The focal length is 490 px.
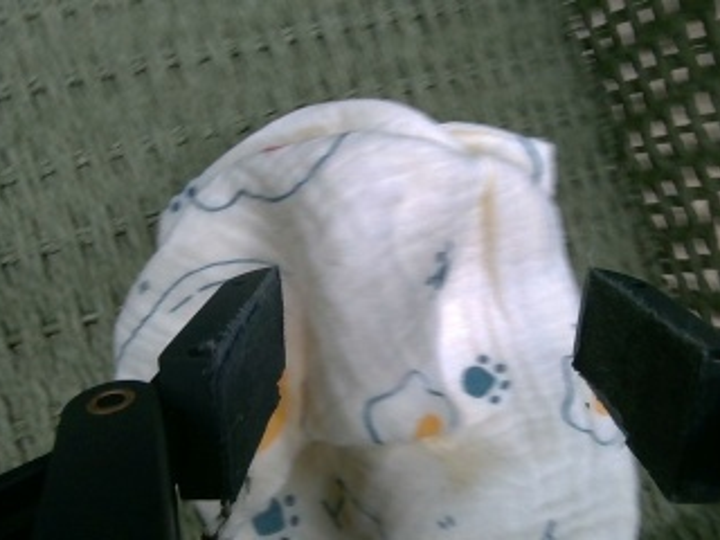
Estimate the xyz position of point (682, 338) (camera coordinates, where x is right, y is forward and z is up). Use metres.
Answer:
(0.048, 0.069, -0.010)

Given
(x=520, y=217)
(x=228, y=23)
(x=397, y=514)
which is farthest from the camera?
(x=228, y=23)

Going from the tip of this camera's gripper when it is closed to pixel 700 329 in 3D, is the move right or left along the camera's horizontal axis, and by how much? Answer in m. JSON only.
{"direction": "right", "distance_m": 0.035}

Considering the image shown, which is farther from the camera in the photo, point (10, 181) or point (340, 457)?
point (10, 181)

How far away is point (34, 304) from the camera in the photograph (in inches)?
6.03

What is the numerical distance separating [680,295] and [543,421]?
83 millimetres

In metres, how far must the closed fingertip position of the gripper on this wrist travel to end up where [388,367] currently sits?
0.022

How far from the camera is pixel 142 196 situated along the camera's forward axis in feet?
0.529

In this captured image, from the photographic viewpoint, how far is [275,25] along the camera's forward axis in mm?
173

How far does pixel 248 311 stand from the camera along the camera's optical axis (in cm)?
8.2

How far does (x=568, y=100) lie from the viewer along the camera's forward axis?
0.190m

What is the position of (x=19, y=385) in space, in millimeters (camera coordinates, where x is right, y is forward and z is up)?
(-102, 151, -35)

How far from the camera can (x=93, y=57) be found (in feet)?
0.533

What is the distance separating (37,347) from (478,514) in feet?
0.450

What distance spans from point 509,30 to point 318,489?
0.586 ft

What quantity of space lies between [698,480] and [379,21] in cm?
17.2

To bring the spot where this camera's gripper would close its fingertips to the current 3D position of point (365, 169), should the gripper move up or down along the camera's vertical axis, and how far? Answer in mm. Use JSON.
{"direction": "up", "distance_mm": 30}

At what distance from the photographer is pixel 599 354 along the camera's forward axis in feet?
0.296

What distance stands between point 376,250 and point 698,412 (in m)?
0.072

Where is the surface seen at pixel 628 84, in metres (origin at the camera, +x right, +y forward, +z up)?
(0.099, 0.173, 0.069)

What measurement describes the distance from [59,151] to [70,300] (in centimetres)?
4.7

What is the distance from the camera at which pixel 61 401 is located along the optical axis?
153 millimetres

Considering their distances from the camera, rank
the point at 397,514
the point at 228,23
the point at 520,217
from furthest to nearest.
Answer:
the point at 228,23 > the point at 520,217 > the point at 397,514

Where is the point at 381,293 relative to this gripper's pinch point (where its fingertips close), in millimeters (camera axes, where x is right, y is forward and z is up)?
(-12, 7, 1)

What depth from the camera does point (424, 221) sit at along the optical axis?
0.122 meters

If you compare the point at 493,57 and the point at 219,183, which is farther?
the point at 493,57

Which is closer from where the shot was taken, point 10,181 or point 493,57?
point 10,181
